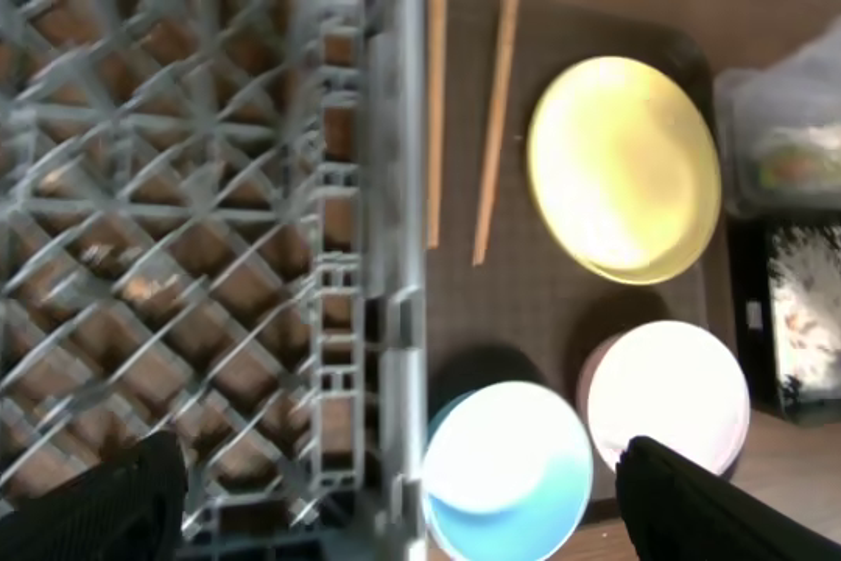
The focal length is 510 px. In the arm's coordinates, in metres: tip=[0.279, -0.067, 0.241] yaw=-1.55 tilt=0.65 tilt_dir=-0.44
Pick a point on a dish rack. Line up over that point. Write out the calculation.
Dish rack: at (136, 234)
Where the gripper would land: (279, 373)
Offset right in the image ≈ -0.087 m
Offset up in the image ≈ 0.083 m
Image right, in the arm's axes = (cos(yaw), sin(yaw)) = (cos(-1.55), sin(-1.55)) = (0.021, -1.000)
Image up, in the arm's axes = (-sin(yaw), cos(yaw)) = (1.000, 0.021)
Move = offset right × image right + offset up × image up = -0.087 × (0.021, -1.000) + 0.083 × (1.000, 0.021) = (0.081, 0.089) m
Goal = tip + move = (0.279, -0.067) + (0.081, 0.089) = (0.360, 0.022) m
Length of the move = √(0.081² + 0.089²) = 0.120 m
Already lined up (within 0.02 m)? 0.120 ≥ 0.02, so no
